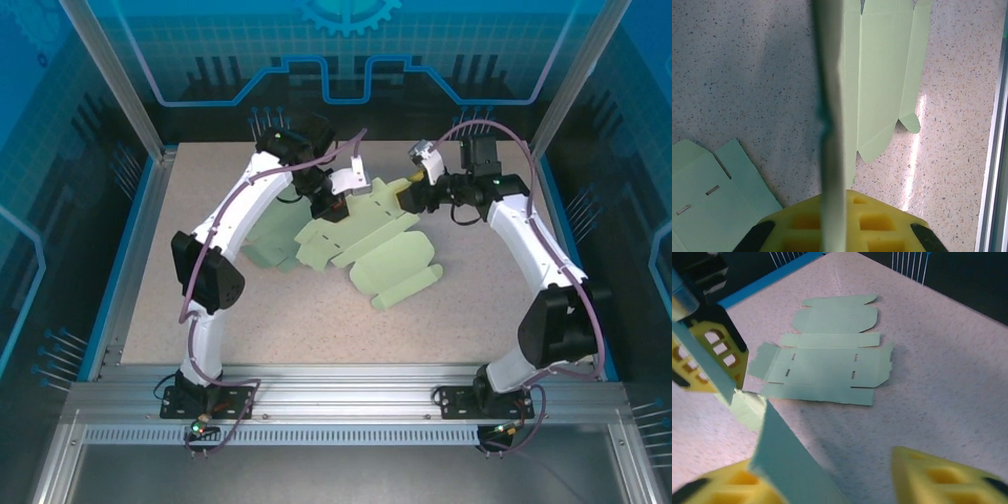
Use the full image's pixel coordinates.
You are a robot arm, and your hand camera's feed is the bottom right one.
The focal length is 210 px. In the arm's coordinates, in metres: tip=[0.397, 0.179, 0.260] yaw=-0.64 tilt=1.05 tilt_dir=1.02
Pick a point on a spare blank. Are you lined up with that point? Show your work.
Spare blank: at (829, 365)
Where the gripper would land, going straight down: (871, 496)
Offset right in the image ~ -0.067 m
Offset up in the image ~ 0.247 m
Image right, in the arm's axes = (cos(yaw), sin(yaw)) = (cos(-0.64), sin(-0.64)) = (0.802, -0.597)
Image up, in the arm's axes = (-sin(yaw), cos(yaw)) = (0.597, 0.802)
Move = offset right * image right + offset up * image up = -0.067 * (0.802, -0.597) + 0.247 * (0.597, 0.802) = (0.094, 0.238) m
New position = tip + move = (0.397, 0.179) + (0.094, 0.238) = (0.491, 0.417) m
Length of the move = sqrt(0.094**2 + 0.238**2) = 0.256 m
Lined up (within 0.02 m)? 0.256 >= 0.02, so no
